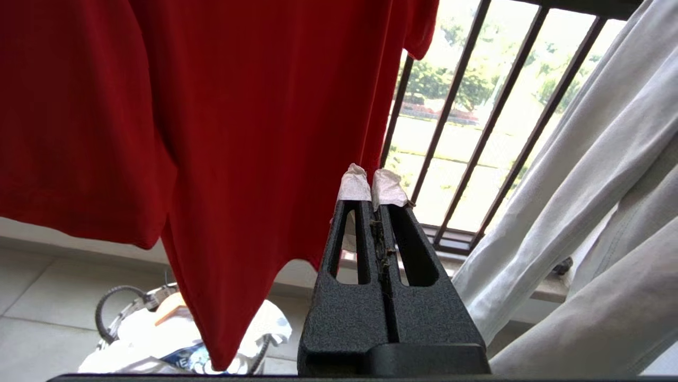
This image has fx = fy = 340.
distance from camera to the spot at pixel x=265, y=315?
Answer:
0.781 m
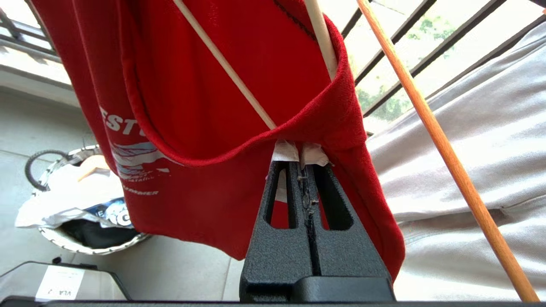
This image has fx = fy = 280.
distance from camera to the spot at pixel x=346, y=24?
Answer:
0.695 m
